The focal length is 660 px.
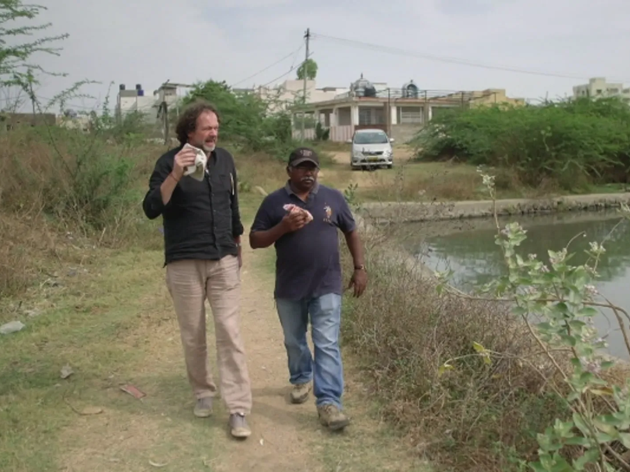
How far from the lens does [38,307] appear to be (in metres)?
6.41

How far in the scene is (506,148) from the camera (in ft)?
68.3

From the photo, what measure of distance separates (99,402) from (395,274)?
297cm

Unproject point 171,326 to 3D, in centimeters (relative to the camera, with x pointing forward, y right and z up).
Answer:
(588, -125, -79)

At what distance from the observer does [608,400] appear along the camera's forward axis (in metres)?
3.56

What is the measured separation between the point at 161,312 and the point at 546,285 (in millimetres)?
4248

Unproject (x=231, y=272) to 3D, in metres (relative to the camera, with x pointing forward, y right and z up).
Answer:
(3.83, -0.48, -0.21)

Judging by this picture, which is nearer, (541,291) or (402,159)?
(541,291)

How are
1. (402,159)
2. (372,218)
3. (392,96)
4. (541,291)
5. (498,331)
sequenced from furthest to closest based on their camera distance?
1. (392,96)
2. (402,159)
3. (372,218)
4. (498,331)
5. (541,291)

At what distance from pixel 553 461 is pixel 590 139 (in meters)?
20.0

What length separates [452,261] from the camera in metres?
11.0

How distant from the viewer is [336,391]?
12.7 ft

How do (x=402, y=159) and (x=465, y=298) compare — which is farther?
(x=402, y=159)

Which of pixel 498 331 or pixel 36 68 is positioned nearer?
pixel 498 331

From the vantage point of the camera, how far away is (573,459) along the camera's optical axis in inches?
124

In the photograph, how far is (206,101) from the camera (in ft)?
12.5

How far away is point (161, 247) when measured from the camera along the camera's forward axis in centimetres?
937

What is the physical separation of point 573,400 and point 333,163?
23325mm

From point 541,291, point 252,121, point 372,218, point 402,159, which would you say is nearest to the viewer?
point 541,291

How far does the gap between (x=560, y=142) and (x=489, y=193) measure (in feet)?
57.5

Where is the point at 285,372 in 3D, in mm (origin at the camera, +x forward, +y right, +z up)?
(4932, -218, -1009)

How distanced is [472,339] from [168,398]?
2.08m

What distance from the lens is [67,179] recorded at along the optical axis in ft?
30.9
